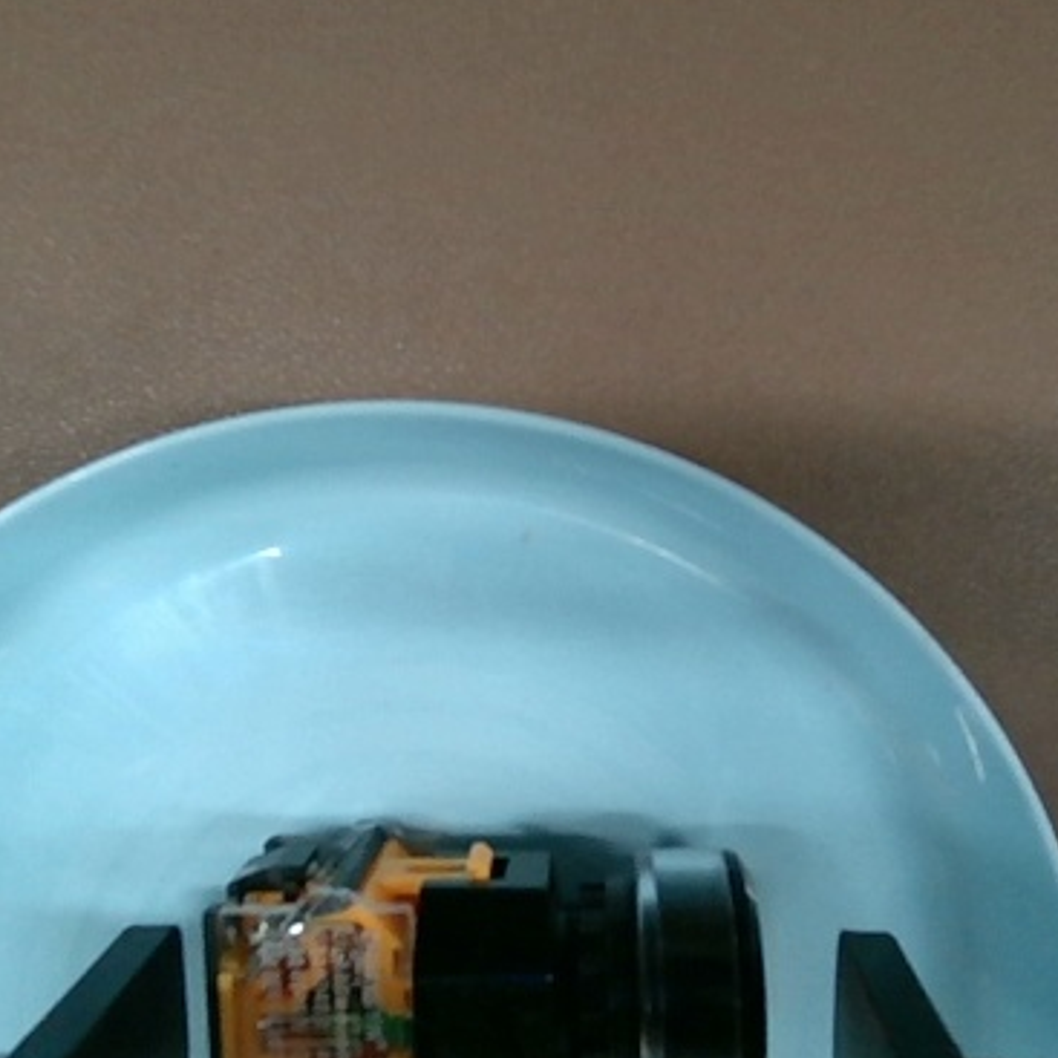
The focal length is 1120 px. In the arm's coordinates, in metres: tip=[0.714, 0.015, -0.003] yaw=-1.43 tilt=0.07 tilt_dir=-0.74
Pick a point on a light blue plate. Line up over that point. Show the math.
Light blue plate: pixel (246, 629)
Going straight down, the gripper lands at: (509, 994)
Error right in the image ≈ -0.035 m
Error up in the image ≈ 0.055 m
Image right, in the arm's axes = (cos(yaw), sin(yaw)) = (cos(-1.43), sin(-1.43)) = (0.140, -0.990)
Image up, in the arm's axes = (-sin(yaw), cos(yaw)) = (0.990, 0.140)
Move = error right × image right + error up × image up = -0.035 × (0.140, -0.990) + 0.055 × (0.990, 0.140) = (0.050, 0.042) m
Goal = tip + move = (0.714, 0.015) + (0.050, 0.042) = (0.764, 0.057) m
Distance to move = √(0.050² + 0.042²) = 0.065 m
Lined up before the move (within 0.02 m)? 0.065 ≥ 0.02, so no
